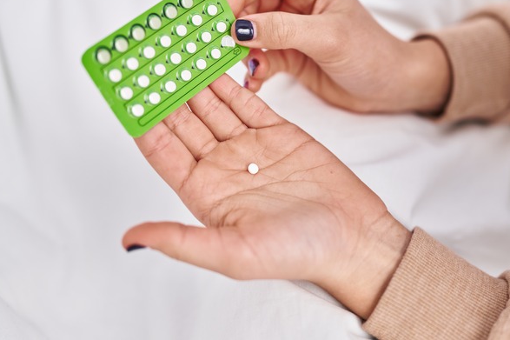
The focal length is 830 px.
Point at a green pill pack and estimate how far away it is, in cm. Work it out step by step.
Pixel: (165, 55)
Edge pixels: (108, 102), (228, 4)
Apparent span = sqrt((228 - 108)^2 + (102 - 4)^2) = 155 px
Physical span: about 8.8 cm
Distance from the camera = focal length * physical span / apparent span = 830 * 8.8 / 155 = 47.1 cm
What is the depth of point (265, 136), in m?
0.485
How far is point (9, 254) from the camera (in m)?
0.501
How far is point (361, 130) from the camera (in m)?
0.581
